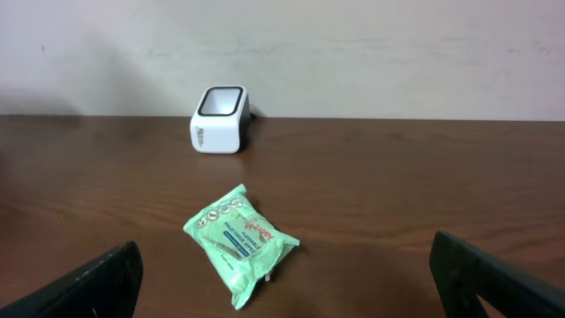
With pixel rows counted downward from the top edge, which has the larger row number, the green packet at (245, 246) or the white box scanner?
(A) the green packet
(B) the white box scanner
-> (A) the green packet
If this photo were converted to a disparity image with closer points shown lighter, which would be lighter, the white box scanner or the green packet at (245, 246)?
(A) the white box scanner
(B) the green packet
-> (B) the green packet
To make the white box scanner as far from the camera as the green packet at (245, 246), which way would the white box scanner need to move, away from the camera or toward the camera?
(A) toward the camera
(B) away from the camera
-> (A) toward the camera
